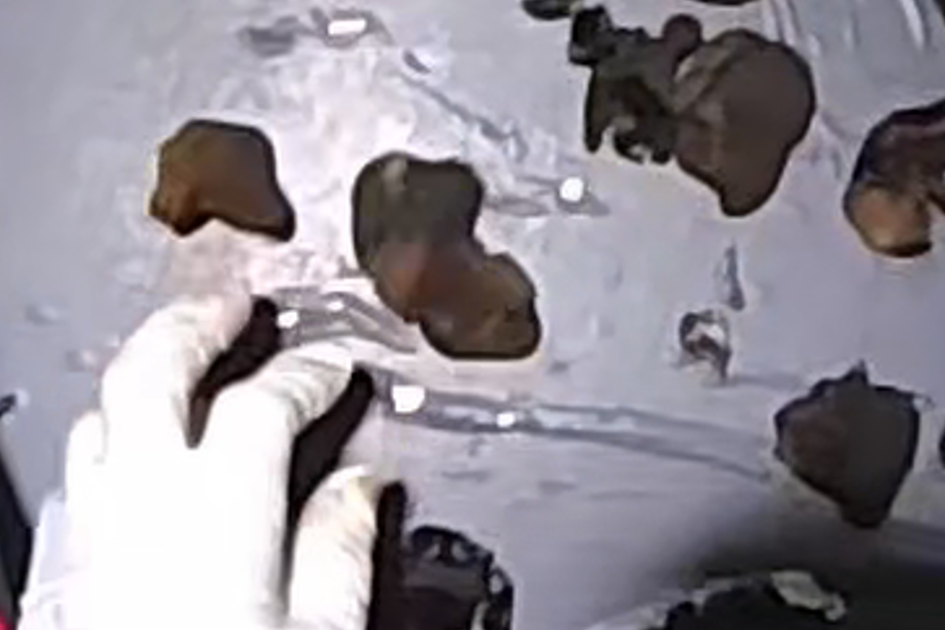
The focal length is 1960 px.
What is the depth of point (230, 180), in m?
0.509
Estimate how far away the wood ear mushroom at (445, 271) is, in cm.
52.4
